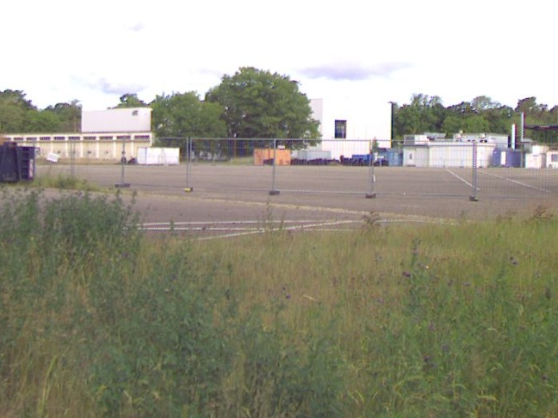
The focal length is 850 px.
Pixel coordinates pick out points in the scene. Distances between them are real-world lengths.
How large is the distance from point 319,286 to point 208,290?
36.2 inches

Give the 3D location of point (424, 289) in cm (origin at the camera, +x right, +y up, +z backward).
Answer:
(115, -61, -706)

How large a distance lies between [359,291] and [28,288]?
279 cm

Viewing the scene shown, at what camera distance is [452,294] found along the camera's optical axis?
731 centimetres

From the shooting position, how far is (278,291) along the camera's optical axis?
285 inches

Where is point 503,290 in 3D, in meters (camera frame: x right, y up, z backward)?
(1.86, -0.65, -7.42)

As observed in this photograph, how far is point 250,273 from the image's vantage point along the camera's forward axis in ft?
24.5

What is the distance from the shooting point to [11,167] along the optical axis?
111 feet

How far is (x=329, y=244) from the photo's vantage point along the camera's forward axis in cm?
963

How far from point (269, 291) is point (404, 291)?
1195mm

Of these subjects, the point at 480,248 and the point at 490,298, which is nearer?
the point at 490,298

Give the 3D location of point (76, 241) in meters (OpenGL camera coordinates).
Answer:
(-1.64, -0.25, -6.78)

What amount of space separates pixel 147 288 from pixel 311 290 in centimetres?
141

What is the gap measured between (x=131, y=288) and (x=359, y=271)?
276cm

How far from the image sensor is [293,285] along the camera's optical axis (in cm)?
759

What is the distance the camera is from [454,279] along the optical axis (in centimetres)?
809

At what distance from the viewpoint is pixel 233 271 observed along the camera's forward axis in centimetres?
759

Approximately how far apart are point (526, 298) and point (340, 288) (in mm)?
1624

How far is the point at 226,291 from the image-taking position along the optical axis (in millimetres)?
7082
